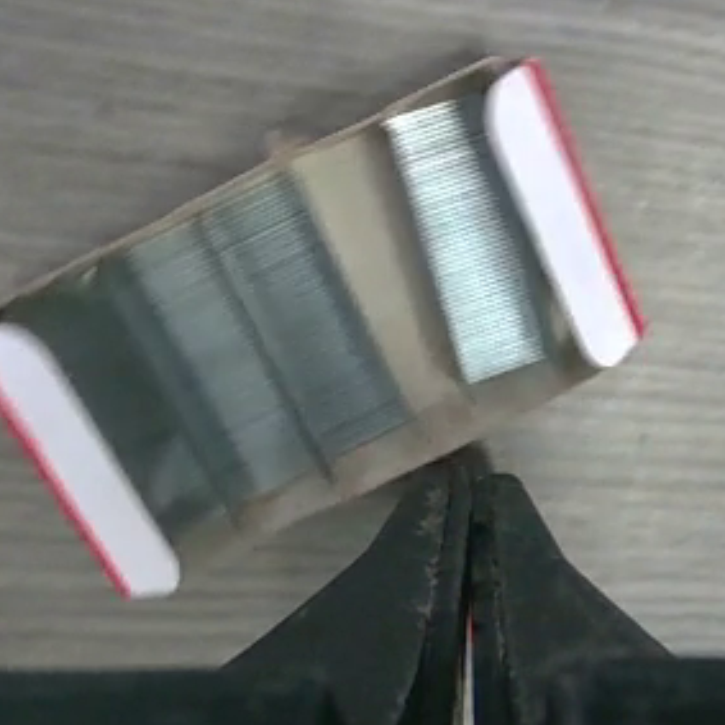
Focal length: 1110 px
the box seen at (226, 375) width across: 4.1 cm
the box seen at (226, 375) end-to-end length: 7.0 cm
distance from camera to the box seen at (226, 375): 13.3 cm
